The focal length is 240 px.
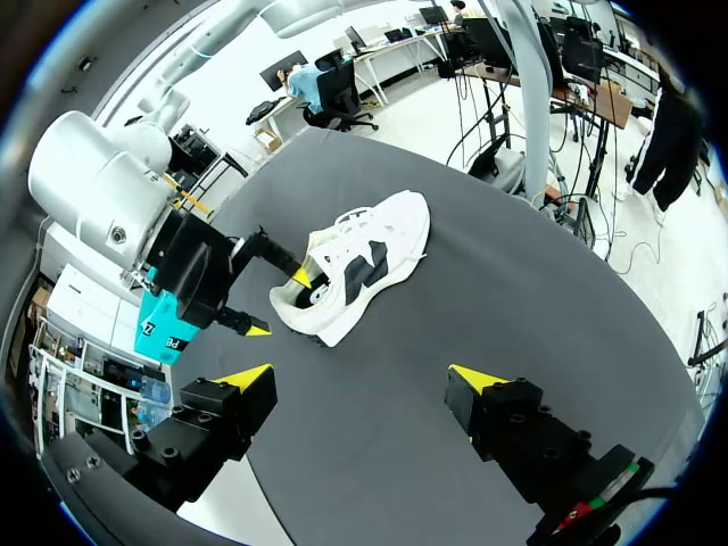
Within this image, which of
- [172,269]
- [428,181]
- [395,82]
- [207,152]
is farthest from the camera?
[395,82]

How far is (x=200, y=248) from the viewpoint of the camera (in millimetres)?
180

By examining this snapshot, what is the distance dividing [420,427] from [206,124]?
345.6 cm

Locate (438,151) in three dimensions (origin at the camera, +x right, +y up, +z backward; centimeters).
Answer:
(60.7, 100.6, -164.5)

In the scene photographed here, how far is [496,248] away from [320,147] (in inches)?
27.63

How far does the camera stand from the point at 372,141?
616 mm

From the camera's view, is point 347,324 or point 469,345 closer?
point 469,345

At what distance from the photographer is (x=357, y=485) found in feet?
0.79

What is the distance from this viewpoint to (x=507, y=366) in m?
0.24

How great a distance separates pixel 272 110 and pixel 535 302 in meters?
2.96

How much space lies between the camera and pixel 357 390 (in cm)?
31.2

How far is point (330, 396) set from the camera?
0.33m

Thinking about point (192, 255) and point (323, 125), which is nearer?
point (192, 255)

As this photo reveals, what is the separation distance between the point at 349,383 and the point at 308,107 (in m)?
2.60

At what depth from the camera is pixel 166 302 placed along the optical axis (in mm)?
469

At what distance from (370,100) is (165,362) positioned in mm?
3674

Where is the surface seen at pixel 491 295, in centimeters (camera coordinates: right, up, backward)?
(17.6, -2.2, -29.0)

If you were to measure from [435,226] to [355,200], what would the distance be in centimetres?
20.4

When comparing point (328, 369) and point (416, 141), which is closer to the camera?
point (328, 369)

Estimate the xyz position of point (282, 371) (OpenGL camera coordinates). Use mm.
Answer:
(-138, -162, -383)

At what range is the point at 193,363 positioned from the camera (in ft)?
1.72

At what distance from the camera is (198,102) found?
1.82m

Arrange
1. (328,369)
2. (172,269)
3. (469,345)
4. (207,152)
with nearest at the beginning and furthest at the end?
1. (172,269)
2. (469,345)
3. (328,369)
4. (207,152)
